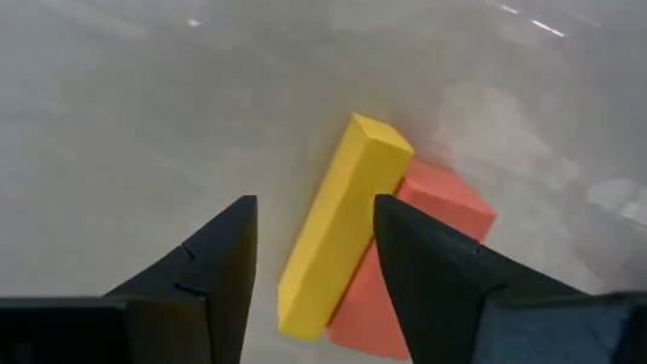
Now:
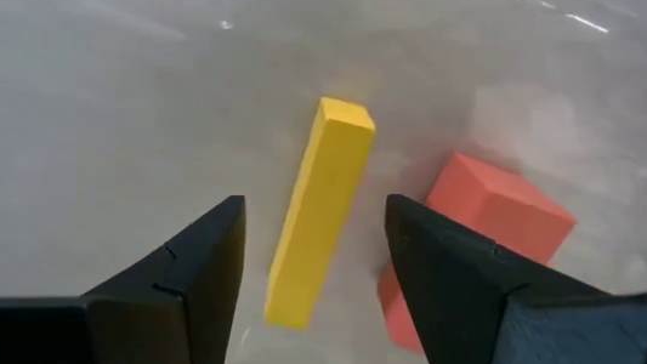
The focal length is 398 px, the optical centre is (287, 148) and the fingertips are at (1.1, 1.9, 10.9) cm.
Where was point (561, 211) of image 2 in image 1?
[483, 206]
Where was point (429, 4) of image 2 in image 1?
[392, 5]
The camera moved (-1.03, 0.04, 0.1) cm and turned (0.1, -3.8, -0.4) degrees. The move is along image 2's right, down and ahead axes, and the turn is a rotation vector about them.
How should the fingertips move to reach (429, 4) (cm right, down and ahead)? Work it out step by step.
In image 1: (392, 5)
Lens distortion: small
Without the rotation = (392, 5) rotated by (-0.1, 3.8, 0.4) degrees = (422, 4)
Disparity in x = 422 − 429 = -7 px, too small to triangulate
Depth by eye ≈ 11.3 cm
Right of the camera = (x − centre x) × depth ÷ focal length = (429 − 287) × 11.3 ÷ 398 = 4.0 cm
Down from the camera = (y − centre y) × depth ÷ focal length = (4 − 148) × 11.3 ÷ 398 = -4.1 cm
Offset = (right, down, depth) − fingertips = (4.0, -4.1, 11.3) − (1.1, 1.9, 10.9) = (2.9, -6.0, 0.4) cm
Would the fingertips close on that exact spot? no
